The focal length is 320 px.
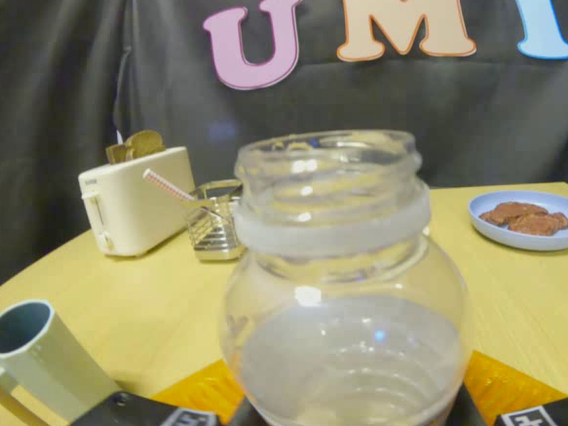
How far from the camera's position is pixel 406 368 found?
0.214 feet

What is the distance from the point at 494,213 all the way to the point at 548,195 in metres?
0.11

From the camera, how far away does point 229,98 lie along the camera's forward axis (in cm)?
82.0

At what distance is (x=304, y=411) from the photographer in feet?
0.23

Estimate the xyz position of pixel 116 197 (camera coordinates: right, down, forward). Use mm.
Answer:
(-265, -28, 449)

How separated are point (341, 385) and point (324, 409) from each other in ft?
0.04

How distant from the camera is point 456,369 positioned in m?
0.07

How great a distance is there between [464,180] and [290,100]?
48.4cm

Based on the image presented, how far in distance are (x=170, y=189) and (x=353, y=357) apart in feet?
1.16

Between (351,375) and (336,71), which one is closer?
(351,375)

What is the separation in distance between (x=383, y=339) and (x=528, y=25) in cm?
86.8

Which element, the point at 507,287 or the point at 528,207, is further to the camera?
the point at 528,207

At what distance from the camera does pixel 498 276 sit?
244mm

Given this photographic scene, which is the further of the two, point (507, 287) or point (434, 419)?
point (507, 287)

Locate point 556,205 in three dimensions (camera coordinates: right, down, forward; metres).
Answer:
(0.376, -0.015, 0.327)

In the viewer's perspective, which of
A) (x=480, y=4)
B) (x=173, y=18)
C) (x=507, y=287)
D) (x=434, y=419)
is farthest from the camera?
(x=173, y=18)

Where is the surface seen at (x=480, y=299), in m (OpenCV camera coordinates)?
(0.161, 0.086, 0.222)

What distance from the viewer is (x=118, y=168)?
0.45 metres

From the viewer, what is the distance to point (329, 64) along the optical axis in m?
0.69

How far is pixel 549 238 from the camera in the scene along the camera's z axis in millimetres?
245

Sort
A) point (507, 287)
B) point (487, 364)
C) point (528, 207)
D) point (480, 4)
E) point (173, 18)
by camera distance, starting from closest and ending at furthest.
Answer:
point (487, 364) → point (507, 287) → point (528, 207) → point (480, 4) → point (173, 18)

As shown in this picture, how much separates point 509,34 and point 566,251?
0.63 metres

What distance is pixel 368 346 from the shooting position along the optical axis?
0.222 ft
